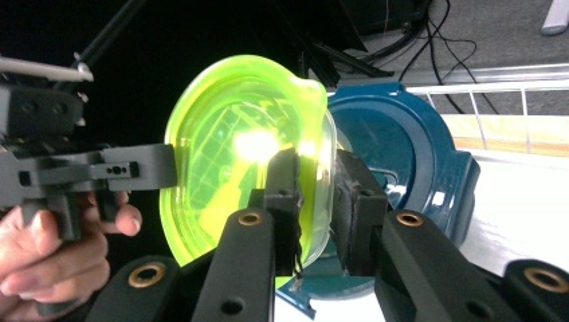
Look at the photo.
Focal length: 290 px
How distant is the teal lid near 396,134 from the point at 312,14? Answer in a sentence.
The Euclidean distance from the point at 312,14 to the teal lid near 396,134 measures 1.500 metres.

How distant is the green lid near 228,134 from the point at 32,266? Answer in a sentence.
The Euclidean distance from the point at 32,266 to the green lid near 228,134 measures 0.157 metres.

How distant is the point at 356,242 from the point at 501,40? Answer in a sentence.
The Euclidean distance from the point at 501,40 to the point at 356,242 measures 1.545 metres.

